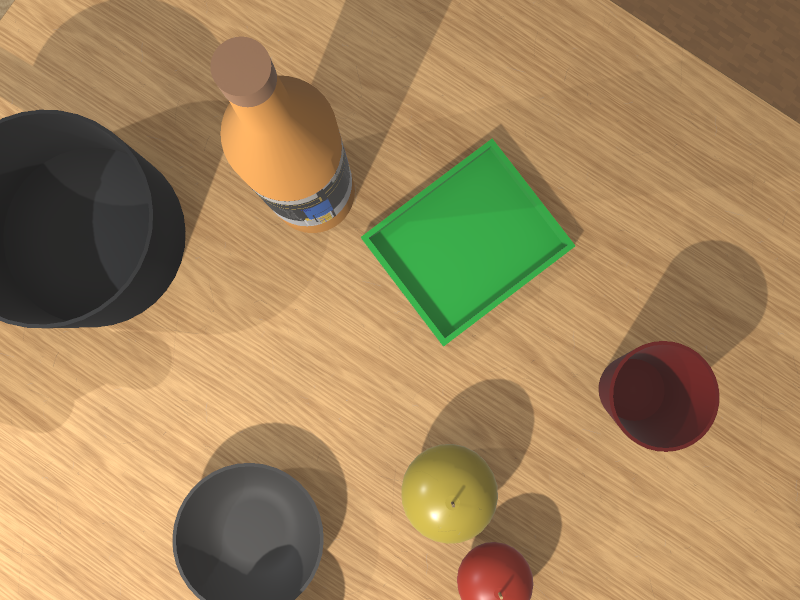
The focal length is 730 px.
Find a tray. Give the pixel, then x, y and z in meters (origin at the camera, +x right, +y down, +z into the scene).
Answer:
(467, 242), at (0.060, -0.051, 0.655)

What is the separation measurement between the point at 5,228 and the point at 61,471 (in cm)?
22.2

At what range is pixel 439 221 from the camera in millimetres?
656

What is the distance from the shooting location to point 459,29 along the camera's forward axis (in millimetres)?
669

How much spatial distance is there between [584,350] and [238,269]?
0.318m

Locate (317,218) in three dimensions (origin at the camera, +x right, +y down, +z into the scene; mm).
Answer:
(-67, -66, 591)

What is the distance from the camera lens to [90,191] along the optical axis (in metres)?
0.656

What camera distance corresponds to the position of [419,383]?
25.63 inches

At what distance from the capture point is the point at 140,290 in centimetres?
59.4

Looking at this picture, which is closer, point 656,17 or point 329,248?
point 329,248

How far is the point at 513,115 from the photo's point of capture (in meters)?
0.665

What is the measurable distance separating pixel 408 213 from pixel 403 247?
31 millimetres

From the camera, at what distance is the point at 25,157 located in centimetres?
63.2

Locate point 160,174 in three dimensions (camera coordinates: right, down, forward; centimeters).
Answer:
(-21.1, -11.1, 64.4)

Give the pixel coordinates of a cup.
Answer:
(661, 395)

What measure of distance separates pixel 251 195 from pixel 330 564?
13.19 inches

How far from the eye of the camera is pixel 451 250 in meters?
0.655

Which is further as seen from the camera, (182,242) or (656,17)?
(656,17)

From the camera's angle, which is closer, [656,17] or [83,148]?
[83,148]
